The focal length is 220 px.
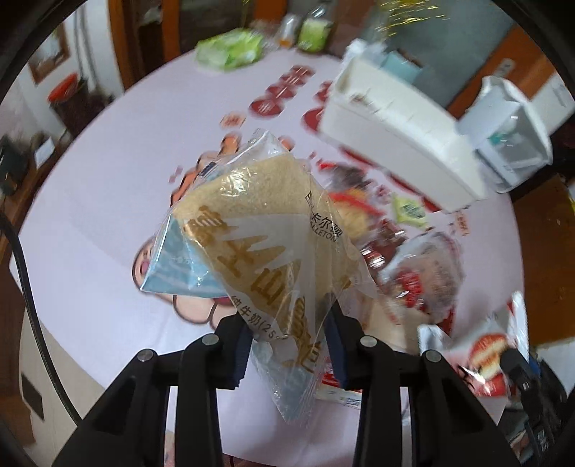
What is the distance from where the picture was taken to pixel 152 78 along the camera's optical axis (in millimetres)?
316

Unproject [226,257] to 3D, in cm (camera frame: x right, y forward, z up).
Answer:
(-2.5, 9.2, -0.6)

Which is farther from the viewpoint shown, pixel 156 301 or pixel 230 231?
pixel 156 301

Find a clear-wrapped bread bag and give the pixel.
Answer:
[266,244]

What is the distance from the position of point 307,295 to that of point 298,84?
1.467 feet

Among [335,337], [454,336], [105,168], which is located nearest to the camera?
[335,337]

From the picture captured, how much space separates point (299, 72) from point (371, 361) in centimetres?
55.0

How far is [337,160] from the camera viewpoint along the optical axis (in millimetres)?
316

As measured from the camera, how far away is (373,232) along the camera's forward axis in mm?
276

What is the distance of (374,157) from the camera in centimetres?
31.7

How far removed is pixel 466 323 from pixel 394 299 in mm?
212

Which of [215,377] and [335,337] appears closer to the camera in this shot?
[215,377]

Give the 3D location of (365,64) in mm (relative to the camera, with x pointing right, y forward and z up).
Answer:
(172, 339, 389)

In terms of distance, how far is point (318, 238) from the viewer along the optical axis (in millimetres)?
113

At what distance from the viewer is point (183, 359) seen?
64 mm

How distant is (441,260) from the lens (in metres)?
0.246

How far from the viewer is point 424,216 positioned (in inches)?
11.74

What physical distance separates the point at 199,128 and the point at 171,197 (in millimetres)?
127
